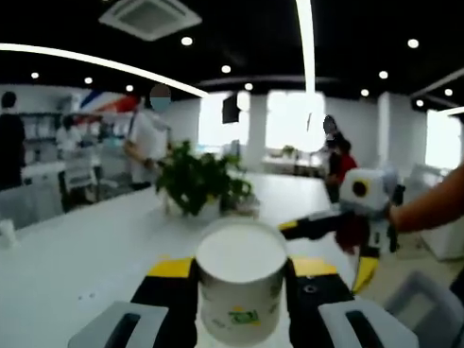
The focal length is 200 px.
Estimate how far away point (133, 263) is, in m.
0.484
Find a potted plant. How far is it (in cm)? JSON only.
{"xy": [193, 181], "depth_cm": 70.2}
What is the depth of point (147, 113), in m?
1.430
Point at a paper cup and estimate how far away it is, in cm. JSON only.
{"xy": [241, 256], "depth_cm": 9.9}
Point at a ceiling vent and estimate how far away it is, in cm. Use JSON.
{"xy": [149, 13], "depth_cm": 148.6}
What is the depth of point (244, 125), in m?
5.542
